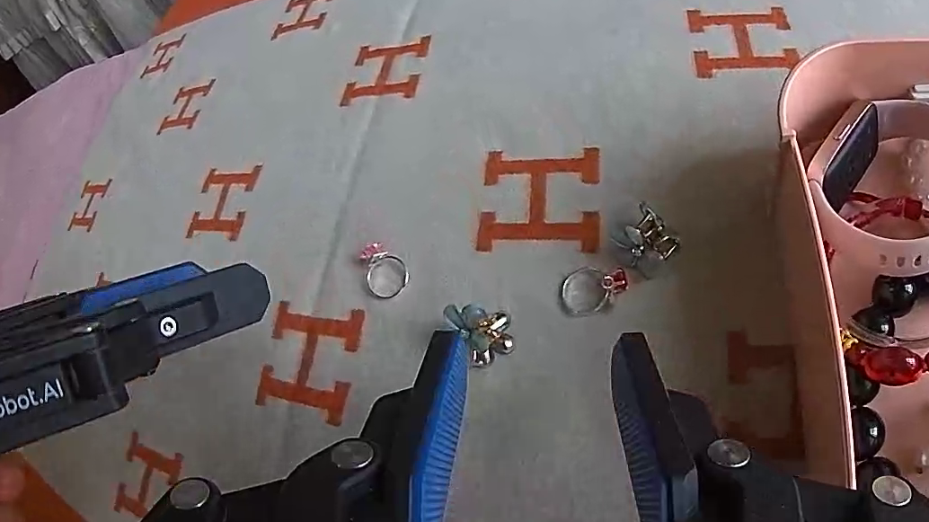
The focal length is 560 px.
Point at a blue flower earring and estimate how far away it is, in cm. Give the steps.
Position in the image: (477, 323)
Edge pixels: (470, 304), (498, 355)
Size in pixels = √((498 - 470)² + (355 - 304)²) = 58 px
Physical size ≈ 2.0 cm
Depth = focal length × physical size / size in pixels = 560 × 2.0 / 58 = 19.3 cm
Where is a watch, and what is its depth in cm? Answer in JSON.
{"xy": [907, 181], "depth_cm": 16.4}
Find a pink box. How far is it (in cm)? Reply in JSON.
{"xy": [800, 227], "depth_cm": 13.9}
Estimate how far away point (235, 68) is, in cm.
32.4
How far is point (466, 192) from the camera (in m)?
0.216
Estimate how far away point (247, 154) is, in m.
0.270
